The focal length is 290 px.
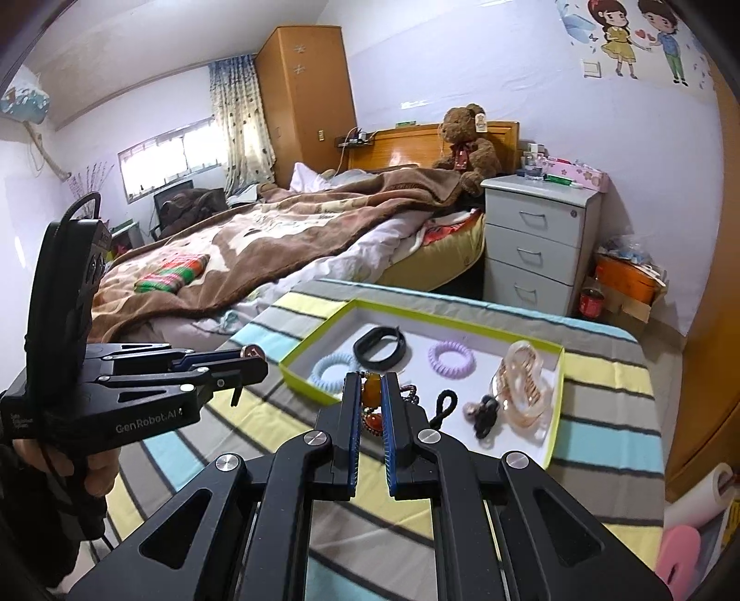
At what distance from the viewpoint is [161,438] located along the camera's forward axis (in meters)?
0.250

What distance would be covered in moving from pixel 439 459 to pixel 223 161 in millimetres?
2977

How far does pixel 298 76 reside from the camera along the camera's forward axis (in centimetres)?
159.7

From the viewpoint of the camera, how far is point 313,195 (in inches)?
57.20

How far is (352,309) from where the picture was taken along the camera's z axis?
39.0cm

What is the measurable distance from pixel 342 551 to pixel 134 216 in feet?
9.710

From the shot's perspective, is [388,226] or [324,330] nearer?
[324,330]

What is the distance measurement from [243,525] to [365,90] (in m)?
2.466

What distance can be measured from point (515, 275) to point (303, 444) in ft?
3.580

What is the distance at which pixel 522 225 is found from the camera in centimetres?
86.1

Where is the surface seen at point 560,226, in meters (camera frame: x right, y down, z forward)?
(0.625, -0.274, 0.741)

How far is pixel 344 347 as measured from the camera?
357 millimetres

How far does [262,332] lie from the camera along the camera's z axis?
1.360 feet

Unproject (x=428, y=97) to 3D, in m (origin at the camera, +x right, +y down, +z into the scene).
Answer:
(0.377, -1.330, 1.386)

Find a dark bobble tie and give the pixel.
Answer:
(483, 412)

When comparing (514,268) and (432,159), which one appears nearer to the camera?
(514,268)

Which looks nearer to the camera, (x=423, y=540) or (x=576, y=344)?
(x=423, y=540)

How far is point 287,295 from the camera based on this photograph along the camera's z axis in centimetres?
50.3
